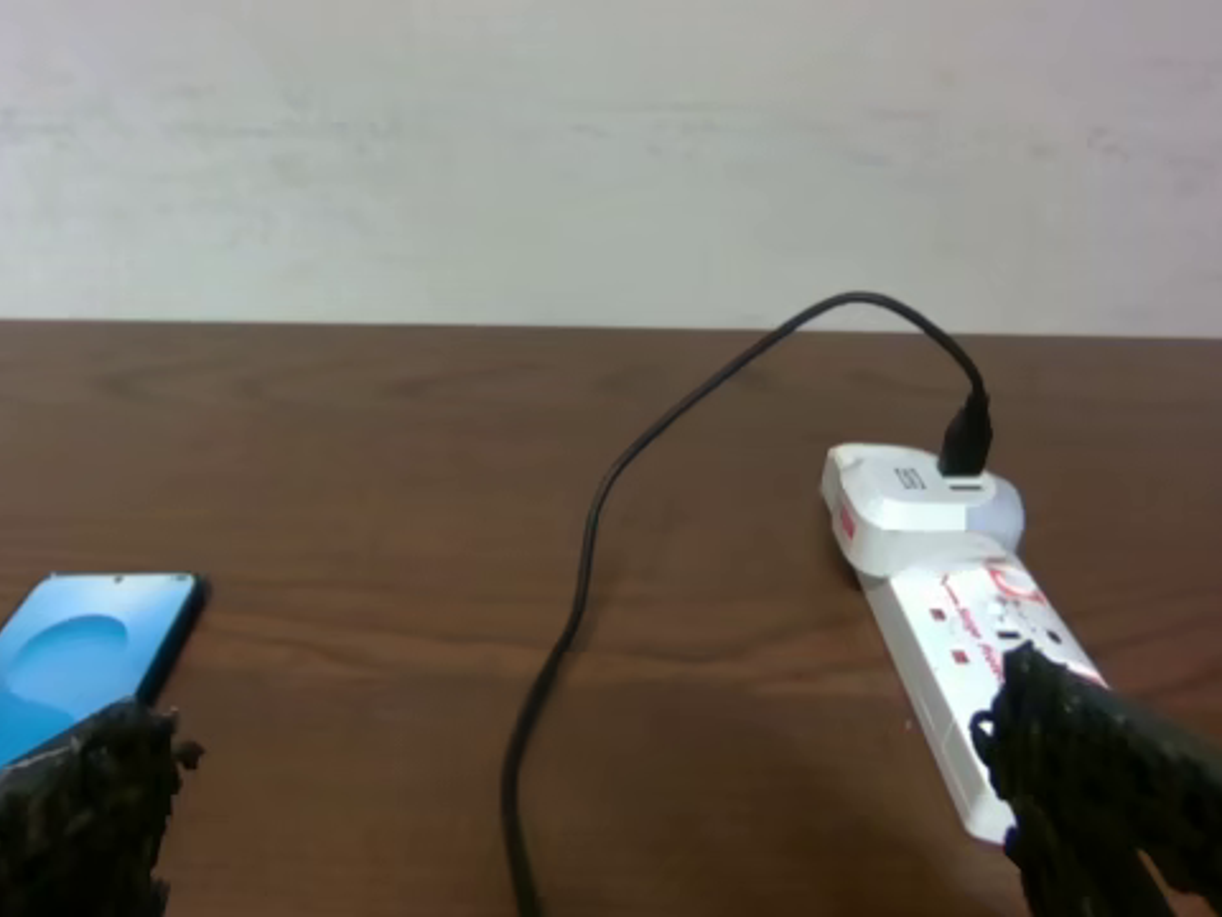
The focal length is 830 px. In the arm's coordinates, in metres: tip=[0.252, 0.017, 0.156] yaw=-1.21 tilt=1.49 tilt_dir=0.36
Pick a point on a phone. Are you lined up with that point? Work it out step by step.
Phone: at (80, 653)
Where the gripper would land, going straight down: below the picture
Gap right in the picture ≈ -0.185 m
Gap up in the picture ≈ 0.177 m
Picture right, in the arm's axes = (cos(yaw), sin(yaw)) = (cos(-1.21), sin(-1.21)) = (0.353, -0.936)
Picture up, in the arm's axes = (-sin(yaw), cos(yaw)) = (0.936, 0.353)
Move = gap right × picture right + gap up × picture up = -0.185 × (0.353, -0.936) + 0.177 × (0.936, 0.353) = (0.100, 0.236) m
Target = tip + move = (0.252, 0.017) + (0.100, 0.236) = (0.352, 0.253) m
Distance to move = √(0.100² + 0.236²) = 0.256 m
Lined up (within 0.02 m)? 0.256 ≥ 0.02, so no
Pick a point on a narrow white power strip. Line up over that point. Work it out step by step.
Narrow white power strip: at (927, 526)
Where the gripper would land, going straight down: below the picture
Gap right in the picture ≈ 0.146 m
Gap up in the picture ≈ 0.200 m
Picture right, in the arm's axes = (cos(yaw), sin(yaw)) = (cos(-1.21), sin(-1.21)) = (0.353, -0.936)
Picture up, in the arm's axes = (-sin(yaw), cos(yaw)) = (0.936, 0.353)
Move = gap right × picture right + gap up × picture up = 0.146 × (0.353, -0.936) + 0.200 × (0.936, 0.353) = (0.239, -0.066) m
Target = tip + move = (0.252, 0.017) + (0.239, -0.066) = (0.491, -0.049) m
Distance to move = √(0.239² + (-0.066)²) = 0.248 m
Lined up before the move (within 0.02 m)? 0.248 ≥ 0.02, so no
